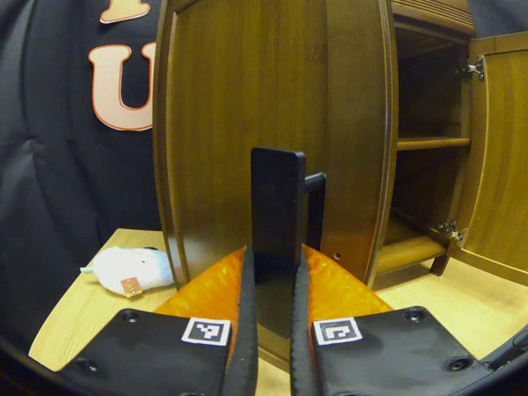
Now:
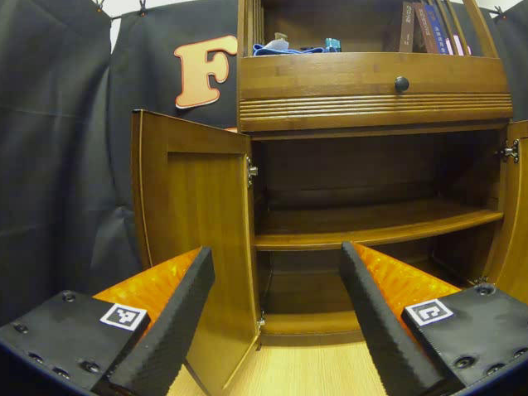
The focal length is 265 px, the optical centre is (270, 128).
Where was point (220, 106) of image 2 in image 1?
[148, 18]
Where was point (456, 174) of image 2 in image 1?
[404, 105]
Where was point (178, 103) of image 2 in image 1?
[103, 18]
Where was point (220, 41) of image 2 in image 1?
out of view
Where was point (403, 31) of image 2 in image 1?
out of view
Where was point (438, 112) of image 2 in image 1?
[398, 6]
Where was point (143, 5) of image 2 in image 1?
out of view
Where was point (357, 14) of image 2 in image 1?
out of view
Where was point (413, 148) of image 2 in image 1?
hidden
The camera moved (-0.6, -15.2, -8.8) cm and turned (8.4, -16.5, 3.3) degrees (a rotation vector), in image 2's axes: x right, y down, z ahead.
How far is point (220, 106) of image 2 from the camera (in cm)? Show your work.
Match in image 1: (148, 18)
Lens distortion: too large to triangulate
Depth by eye ≈ 93.1 cm
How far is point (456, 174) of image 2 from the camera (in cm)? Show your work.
Match in image 1: (404, 105)
Lens distortion: too large to triangulate
Depth by eye ≈ 58.9 cm
